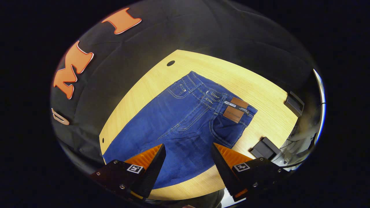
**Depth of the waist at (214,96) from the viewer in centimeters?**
Roughly 24.7 cm.

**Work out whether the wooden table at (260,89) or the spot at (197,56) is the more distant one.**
The spot at (197,56).

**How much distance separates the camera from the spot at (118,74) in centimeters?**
Roughly 40.2 cm.

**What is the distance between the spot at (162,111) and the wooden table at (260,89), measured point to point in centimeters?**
Roughly 33.7 cm.

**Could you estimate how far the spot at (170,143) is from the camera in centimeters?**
Roughly 24.4 cm.

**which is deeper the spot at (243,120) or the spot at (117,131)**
The spot at (117,131).

